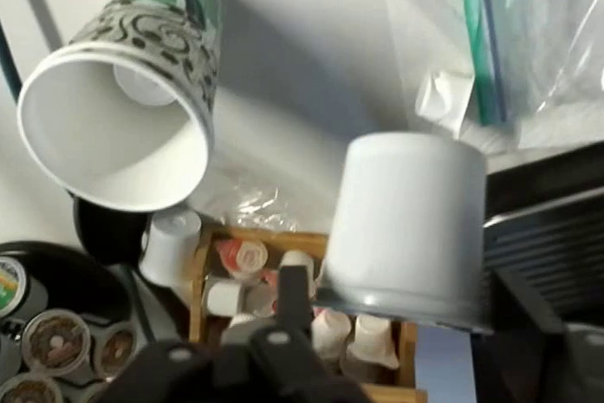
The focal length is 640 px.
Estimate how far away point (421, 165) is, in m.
0.164
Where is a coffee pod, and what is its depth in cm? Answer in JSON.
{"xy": [9, 295], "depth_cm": 50.7}
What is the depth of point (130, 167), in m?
0.334
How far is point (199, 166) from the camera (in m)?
0.304
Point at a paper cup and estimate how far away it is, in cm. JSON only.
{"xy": [116, 98], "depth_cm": 35.2}
